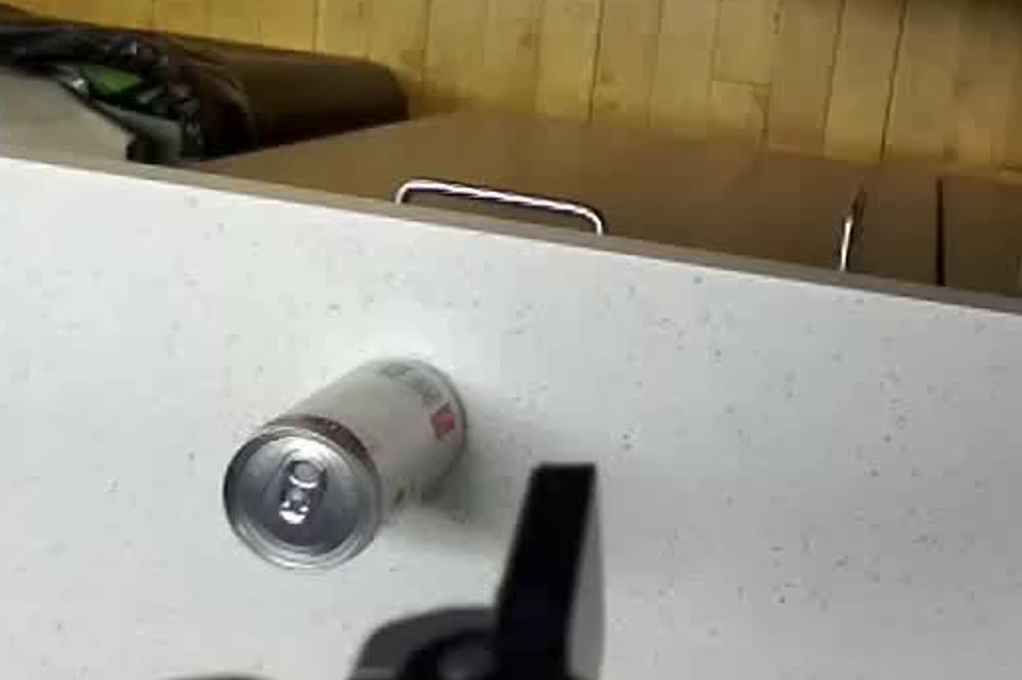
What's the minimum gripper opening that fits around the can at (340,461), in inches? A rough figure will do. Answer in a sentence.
The can at (340,461) measures 2in across.
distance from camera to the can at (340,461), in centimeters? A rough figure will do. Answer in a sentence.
The distance between the lens and the can at (340,461) is 50cm.
